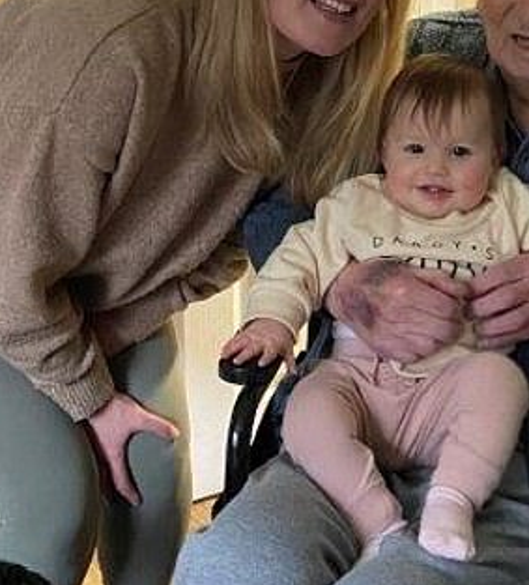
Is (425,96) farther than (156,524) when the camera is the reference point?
No

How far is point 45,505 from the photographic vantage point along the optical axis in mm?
1548

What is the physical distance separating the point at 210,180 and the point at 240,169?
4cm

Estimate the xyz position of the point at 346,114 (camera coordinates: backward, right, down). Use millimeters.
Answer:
(-1513, 103, -220)

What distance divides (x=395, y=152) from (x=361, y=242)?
0.11 metres

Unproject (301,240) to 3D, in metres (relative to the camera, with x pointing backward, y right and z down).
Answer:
(-1.49, 0.05, -0.06)

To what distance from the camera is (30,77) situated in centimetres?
138

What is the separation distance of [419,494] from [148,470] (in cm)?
48

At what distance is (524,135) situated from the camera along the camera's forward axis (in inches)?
59.3

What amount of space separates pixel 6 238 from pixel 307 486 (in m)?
0.43

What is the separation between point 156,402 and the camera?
171 cm

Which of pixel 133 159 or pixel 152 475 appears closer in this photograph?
pixel 133 159

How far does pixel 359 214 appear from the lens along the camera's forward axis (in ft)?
4.82

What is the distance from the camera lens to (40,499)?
154cm

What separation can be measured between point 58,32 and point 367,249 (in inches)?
16.9

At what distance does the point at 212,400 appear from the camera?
2.45 meters

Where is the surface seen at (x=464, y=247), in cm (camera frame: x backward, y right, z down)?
(-144, 24, -5)

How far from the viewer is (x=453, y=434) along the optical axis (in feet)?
4.29

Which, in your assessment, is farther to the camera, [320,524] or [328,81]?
[328,81]

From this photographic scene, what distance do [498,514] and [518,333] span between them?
207 millimetres

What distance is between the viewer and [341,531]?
4.21 feet
